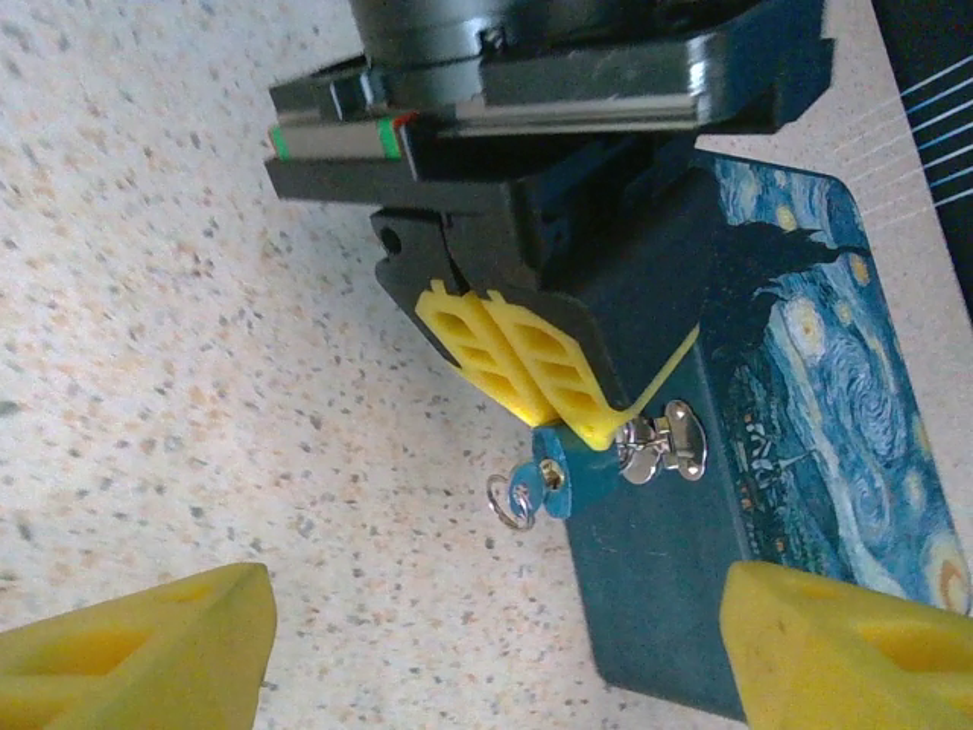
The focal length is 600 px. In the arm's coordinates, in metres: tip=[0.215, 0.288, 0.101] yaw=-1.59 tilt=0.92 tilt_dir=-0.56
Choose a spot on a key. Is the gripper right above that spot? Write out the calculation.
Key: pixel (522, 495)
Spot straight below the gripper: (312, 575)
Gap right in the picture ≈ 0.035 m
Gap up in the picture ≈ 0.020 m
Picture right, in the arm's axes = (cos(yaw), sin(yaw)) = (cos(-1.59), sin(-1.59)) = (-0.019, -1.000)
Picture up, in the arm's axes = (-sin(yaw), cos(yaw)) = (1.000, -0.019)
Move = gap right × picture right + gap up × picture up = 0.035 × (-0.019, -1.000) + 0.020 × (1.000, -0.019) = (0.019, -0.035) m
Goal = tip + move = (0.215, 0.288) + (0.019, -0.035) = (0.234, 0.253) m
Length of the move = √(0.019² + (-0.035)²) = 0.040 m
Lined up (within 0.02 m)? 0.040 ≥ 0.02, so no
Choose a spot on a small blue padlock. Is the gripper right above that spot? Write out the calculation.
Small blue padlock: pixel (575, 472)
Spot straight below the gripper: (312, 575)
Gap right in the picture ≈ 0.045 m
Gap up in the picture ≈ 0.025 m
Picture right, in the arm's axes = (cos(yaw), sin(yaw)) = (cos(-1.59), sin(-1.59)) = (-0.019, -1.000)
Picture up, in the arm's axes = (-sin(yaw), cos(yaw)) = (1.000, -0.019)
Move = gap right × picture right + gap up × picture up = 0.045 × (-0.019, -1.000) + 0.025 × (1.000, -0.019) = (0.024, -0.045) m
Goal = tip + move = (0.215, 0.288) + (0.024, -0.045) = (0.239, 0.243) m
Length of the move = √(0.024² + (-0.045)²) = 0.051 m
Lined up (within 0.02 m)? 0.051 ≥ 0.02, so no
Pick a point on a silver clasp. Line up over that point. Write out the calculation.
Silver clasp: pixel (669, 441)
Spot straight below the gripper: (312, 575)
Gap right in the picture ≈ 0.080 m
Gap up in the picture ≈ 0.036 m
Picture right, in the arm's axes = (cos(yaw), sin(yaw)) = (cos(-1.59), sin(-1.59)) = (-0.019, -1.000)
Picture up, in the arm's axes = (-sin(yaw), cos(yaw)) = (1.000, -0.019)
Move = gap right × picture right + gap up × picture up = 0.080 × (-0.019, -1.000) + 0.036 × (1.000, -0.019) = (0.034, -0.081) m
Goal = tip + move = (0.215, 0.288) + (0.034, -0.081) = (0.249, 0.207) m
Length of the move = √(0.034² + (-0.081)²) = 0.088 m
Lined up before moving (within 0.02 m)? 0.088 ≥ 0.02, so no
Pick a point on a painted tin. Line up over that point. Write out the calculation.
Painted tin: pixel (821, 380)
Spot straight below the gripper: (312, 575)
Gap right in the picture ≈ 0.139 m
Gap up in the picture ≈ 0.059 m
Picture right, in the arm's axes = (cos(yaw), sin(yaw)) = (cos(-1.59), sin(-1.59)) = (-0.019, -1.000)
Picture up, in the arm's axes = (-sin(yaw), cos(yaw)) = (1.000, -0.019)
Move = gap right × picture right + gap up × picture up = 0.139 × (-0.019, -1.000) + 0.059 × (1.000, -0.019) = (0.056, -0.140) m
Goal = tip + move = (0.215, 0.288) + (0.056, -0.140) = (0.271, 0.148) m
Length of the move = √(0.056² + (-0.140)²) = 0.151 m
Lined up before moving (within 0.02 m)? 0.151 ≥ 0.02, so no
